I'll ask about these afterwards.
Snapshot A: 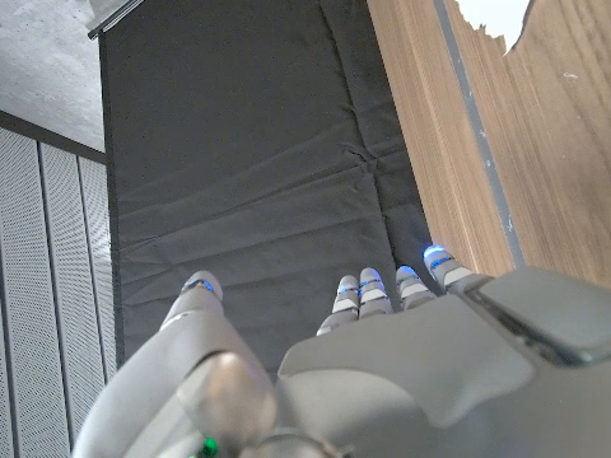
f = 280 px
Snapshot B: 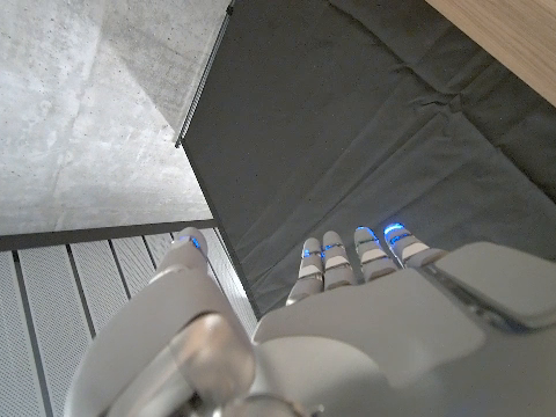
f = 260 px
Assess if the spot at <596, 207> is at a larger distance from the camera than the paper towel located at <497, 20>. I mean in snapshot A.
nope
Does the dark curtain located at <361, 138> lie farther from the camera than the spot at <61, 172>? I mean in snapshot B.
nope
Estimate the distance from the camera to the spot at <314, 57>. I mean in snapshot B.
about 73.7 cm
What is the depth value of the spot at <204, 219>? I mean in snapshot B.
about 205.7 cm
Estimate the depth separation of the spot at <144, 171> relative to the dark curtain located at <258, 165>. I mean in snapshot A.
about 11.8 cm
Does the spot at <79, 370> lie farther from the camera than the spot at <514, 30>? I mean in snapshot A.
yep
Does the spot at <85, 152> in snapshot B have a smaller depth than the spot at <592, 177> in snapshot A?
nope
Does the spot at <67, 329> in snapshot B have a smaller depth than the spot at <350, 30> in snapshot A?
nope
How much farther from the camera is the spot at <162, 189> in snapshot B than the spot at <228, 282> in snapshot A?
81.0 cm
